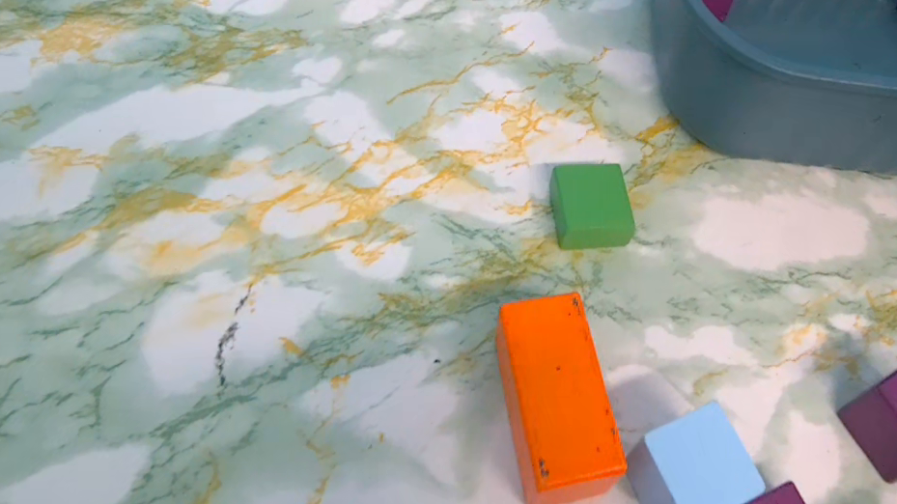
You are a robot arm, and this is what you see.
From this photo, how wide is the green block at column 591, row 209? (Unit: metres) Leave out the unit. 0.032
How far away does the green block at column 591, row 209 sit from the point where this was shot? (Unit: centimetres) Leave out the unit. 26.5
